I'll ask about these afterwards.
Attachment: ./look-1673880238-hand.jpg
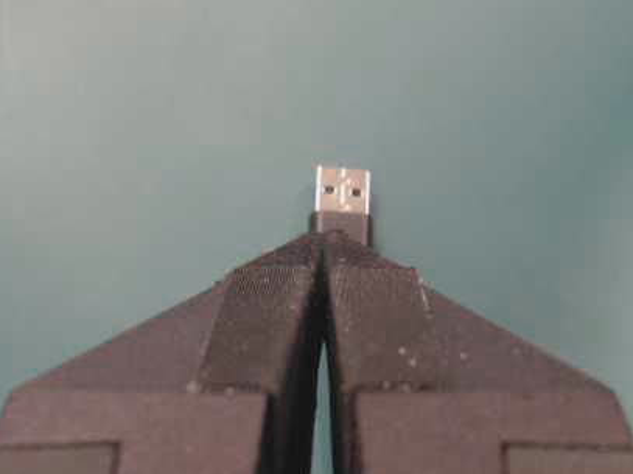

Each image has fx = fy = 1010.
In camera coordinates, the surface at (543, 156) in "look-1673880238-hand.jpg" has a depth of 25 cm.
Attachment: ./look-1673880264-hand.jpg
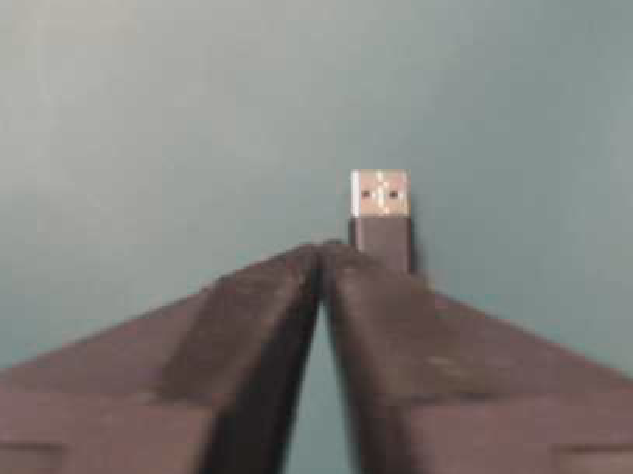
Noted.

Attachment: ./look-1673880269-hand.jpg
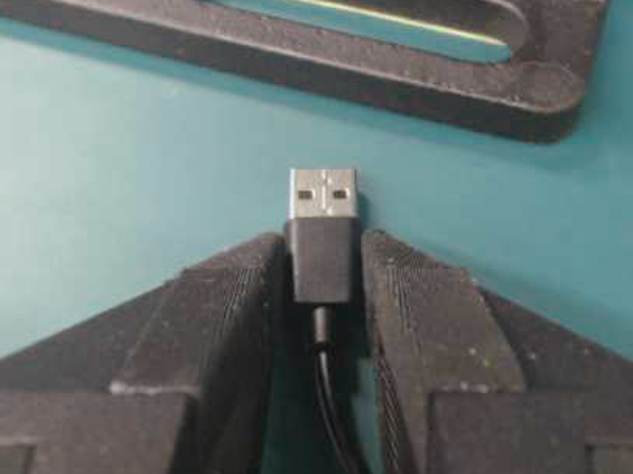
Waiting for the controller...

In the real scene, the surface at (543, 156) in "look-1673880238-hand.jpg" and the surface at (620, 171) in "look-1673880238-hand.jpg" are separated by 2 cm, point to point.
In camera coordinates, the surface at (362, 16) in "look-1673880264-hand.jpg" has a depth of 26 cm.
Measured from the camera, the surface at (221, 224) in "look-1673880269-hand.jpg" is 17 cm away.
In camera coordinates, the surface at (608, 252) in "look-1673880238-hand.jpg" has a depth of 23 cm.
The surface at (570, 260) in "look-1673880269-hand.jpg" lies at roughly 16 cm from the camera.
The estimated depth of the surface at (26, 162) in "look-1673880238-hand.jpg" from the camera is 23 cm.
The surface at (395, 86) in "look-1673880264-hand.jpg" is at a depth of 25 cm.
